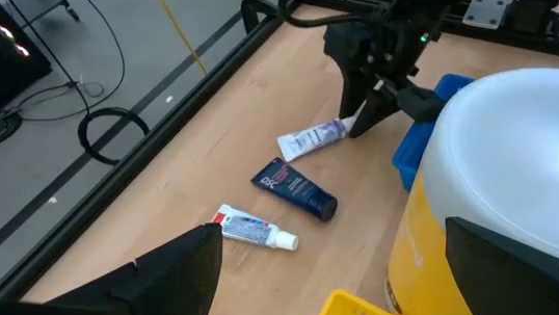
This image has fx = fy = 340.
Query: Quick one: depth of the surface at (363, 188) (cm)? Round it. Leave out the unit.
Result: 37
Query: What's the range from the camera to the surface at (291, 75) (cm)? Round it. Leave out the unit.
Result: 51
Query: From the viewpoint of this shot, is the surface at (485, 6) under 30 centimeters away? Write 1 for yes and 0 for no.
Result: 0
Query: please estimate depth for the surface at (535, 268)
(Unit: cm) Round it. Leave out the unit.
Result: 7
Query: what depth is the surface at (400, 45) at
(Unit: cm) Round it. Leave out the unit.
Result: 33
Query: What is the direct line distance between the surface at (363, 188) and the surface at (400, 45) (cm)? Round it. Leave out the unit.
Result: 15
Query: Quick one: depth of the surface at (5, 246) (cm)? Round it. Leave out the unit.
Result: 143
